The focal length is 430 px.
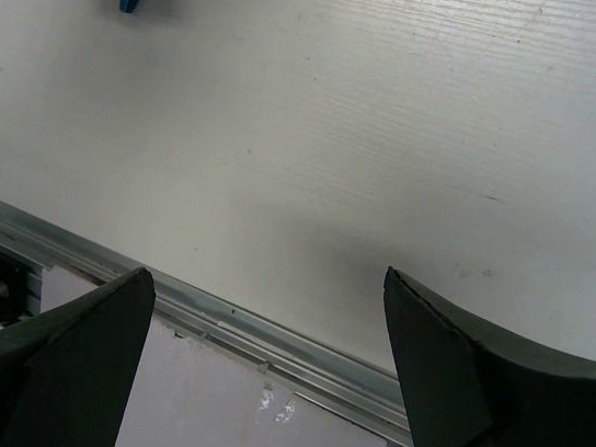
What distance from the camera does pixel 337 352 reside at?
0.353 m

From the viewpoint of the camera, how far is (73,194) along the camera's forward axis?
39.6 centimetres

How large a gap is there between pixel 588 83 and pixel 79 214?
410 millimetres

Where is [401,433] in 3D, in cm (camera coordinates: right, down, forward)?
(8.6, 17.5, 35.5)

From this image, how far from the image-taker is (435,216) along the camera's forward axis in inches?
11.55

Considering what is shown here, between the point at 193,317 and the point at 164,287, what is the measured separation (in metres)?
0.039

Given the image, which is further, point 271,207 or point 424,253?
point 271,207

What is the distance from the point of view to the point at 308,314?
0.350 m

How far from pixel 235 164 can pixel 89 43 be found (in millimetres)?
158

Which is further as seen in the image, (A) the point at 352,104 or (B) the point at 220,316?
(B) the point at 220,316

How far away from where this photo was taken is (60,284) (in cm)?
43.8

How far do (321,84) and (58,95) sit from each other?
239 mm

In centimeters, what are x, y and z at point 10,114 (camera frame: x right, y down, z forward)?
(-27.0, -10.3, 39.4)

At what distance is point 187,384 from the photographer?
414 mm

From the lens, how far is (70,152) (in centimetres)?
38.3

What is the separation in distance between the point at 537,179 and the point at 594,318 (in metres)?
0.100

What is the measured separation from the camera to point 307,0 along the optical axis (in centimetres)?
28.1

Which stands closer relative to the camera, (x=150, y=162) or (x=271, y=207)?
(x=271, y=207)

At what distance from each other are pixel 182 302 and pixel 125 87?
197 millimetres

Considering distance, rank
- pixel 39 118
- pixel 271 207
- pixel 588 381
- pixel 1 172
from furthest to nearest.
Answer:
pixel 1 172 > pixel 39 118 > pixel 271 207 > pixel 588 381

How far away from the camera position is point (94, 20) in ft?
1.102

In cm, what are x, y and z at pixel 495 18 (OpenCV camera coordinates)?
(11.4, -11.8, 25.0)

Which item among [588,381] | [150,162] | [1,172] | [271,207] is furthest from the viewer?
[1,172]
